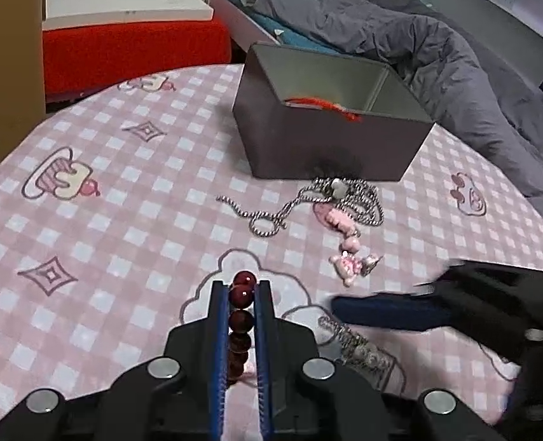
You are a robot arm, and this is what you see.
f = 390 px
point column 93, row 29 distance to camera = 110.7 cm.
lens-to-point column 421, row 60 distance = 114.8 cm.
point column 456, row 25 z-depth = 139.9 cm.
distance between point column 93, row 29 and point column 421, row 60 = 110.1 cm.
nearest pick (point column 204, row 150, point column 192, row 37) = Point column 204, row 150.
